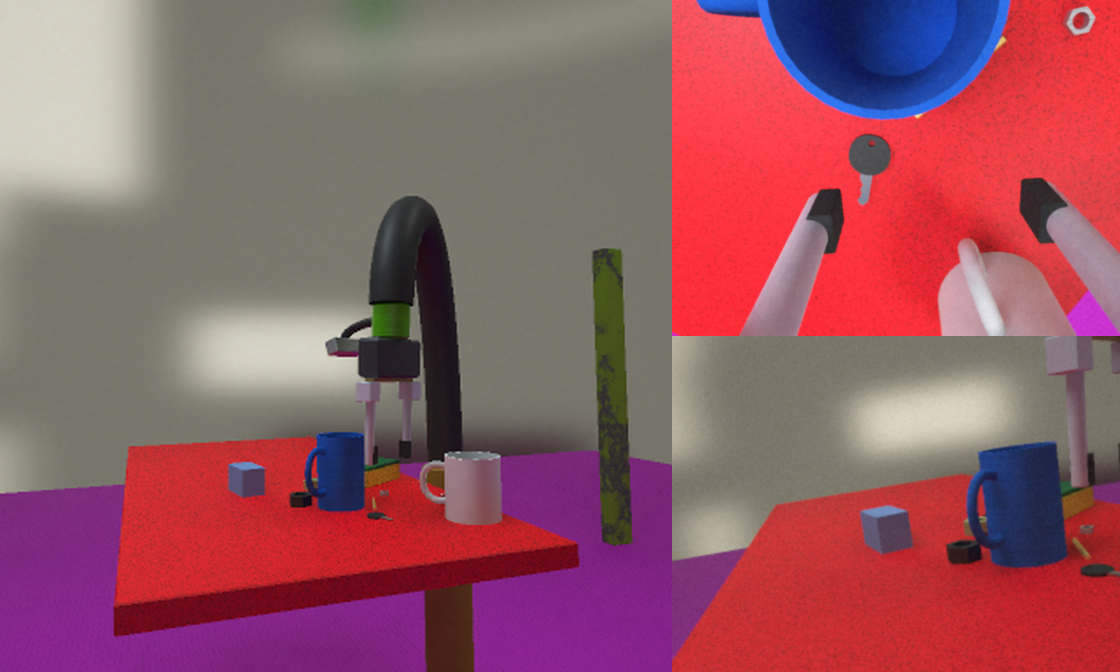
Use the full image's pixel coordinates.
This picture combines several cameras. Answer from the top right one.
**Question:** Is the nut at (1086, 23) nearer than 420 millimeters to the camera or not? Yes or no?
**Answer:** yes

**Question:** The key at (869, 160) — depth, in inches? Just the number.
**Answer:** 9.3

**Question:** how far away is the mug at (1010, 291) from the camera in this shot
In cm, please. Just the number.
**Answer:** 21.8

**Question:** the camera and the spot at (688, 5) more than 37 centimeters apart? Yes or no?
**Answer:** no

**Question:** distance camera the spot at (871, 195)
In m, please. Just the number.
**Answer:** 0.248

